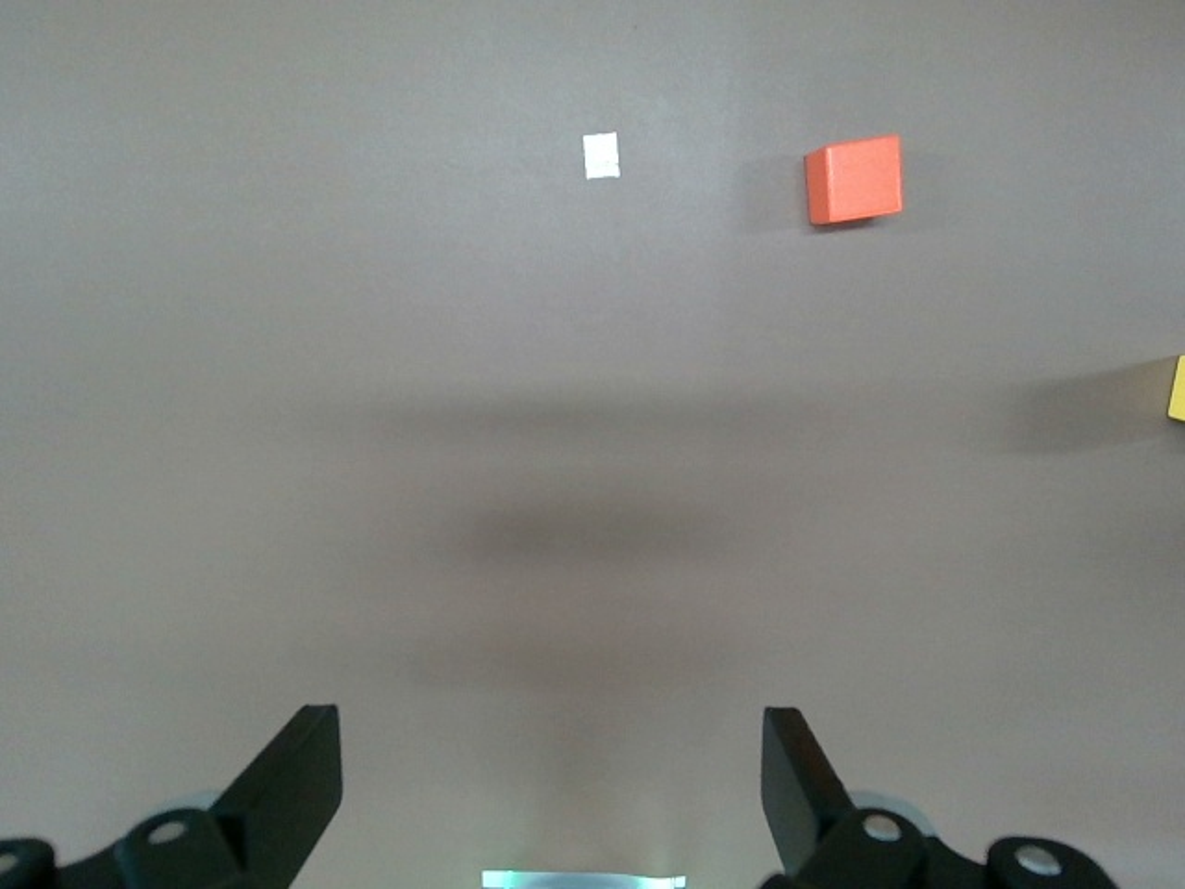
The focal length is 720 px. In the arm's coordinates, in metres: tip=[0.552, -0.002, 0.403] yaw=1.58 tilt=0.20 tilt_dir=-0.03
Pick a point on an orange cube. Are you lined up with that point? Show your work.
Orange cube: at (856, 178)
Where the gripper would land: (587, 382)
Gap right in the image ≈ 0.183 m
Gap up in the image ≈ 0.142 m
Image right, in the arm's axes = (cos(yaw), sin(yaw)) = (cos(1.58), sin(1.58)) = (-0.009, 1.000)
Image up, in the arm's axes = (-sin(yaw), cos(yaw)) = (-1.000, -0.009)
Move = gap right * image right + gap up * image up = 0.183 * (-0.009, 1.000) + 0.142 * (-1.000, -0.009) = (-0.144, 0.182) m
Target = tip + move = (0.552, -0.002) + (-0.144, 0.182) = (0.408, 0.180) m
Distance to move = sqrt((-0.144)^2 + 0.182^2) = 0.232 m
Lined up (within 0.02 m)? 0.232 >= 0.02, so no
